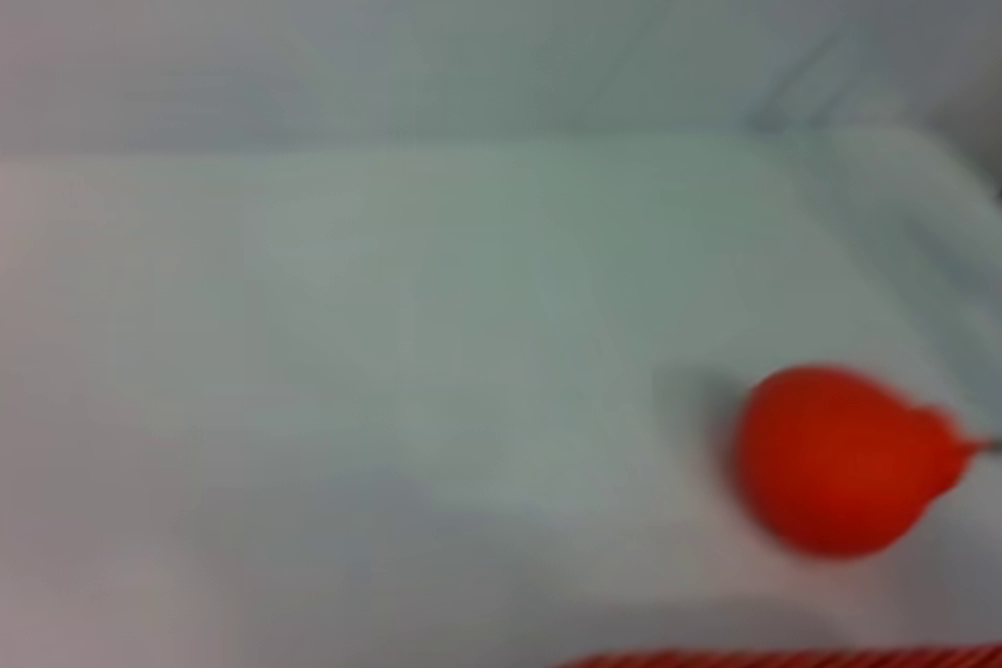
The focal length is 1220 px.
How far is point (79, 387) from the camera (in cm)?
38.6
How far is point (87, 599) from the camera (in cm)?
33.7
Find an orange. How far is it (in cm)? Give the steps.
Location: (843, 461)
Endpoints: (819, 557), (893, 391)
Span in the image = sqrt((893 - 819)^2 + (557 - 391)^2) = 182 px
Real span: about 7.6 cm
Depth = focal length * real span / span in the image = 1220 * 7.6 / 182 = 50.9 cm
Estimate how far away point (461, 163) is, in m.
0.596
